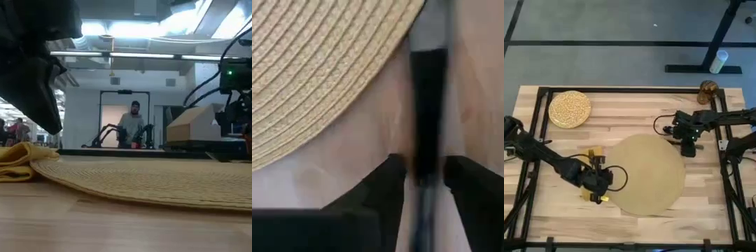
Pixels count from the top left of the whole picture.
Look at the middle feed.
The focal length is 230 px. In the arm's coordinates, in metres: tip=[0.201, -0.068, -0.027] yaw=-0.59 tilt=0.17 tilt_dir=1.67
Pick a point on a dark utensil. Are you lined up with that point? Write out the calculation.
Dark utensil: at (426, 105)
Spot straight below the gripper: (428, 165)
Gap right in the image ≈ -0.001 m
Gap up in the image ≈ 0.031 m
Image right, in the arm's axes = (cos(yaw), sin(yaw)) = (cos(-0.59), sin(-0.59)) = (0.831, -0.556)
Image up, in the arm's axes = (-sin(yaw), cos(yaw)) = (0.556, 0.831)
Move = gap right × image right + gap up × image up = -0.001 × (0.831, -0.556) + 0.031 × (0.556, 0.831) = (0.016, 0.026) m
New position = tip + move = (0.201, -0.068) + (0.016, 0.026) = (0.217, -0.042) m
Distance to move = √(0.016² + 0.026²) = 0.031 m
Lined up (within 0.02 m)? 0.031 ≥ 0.02, so no
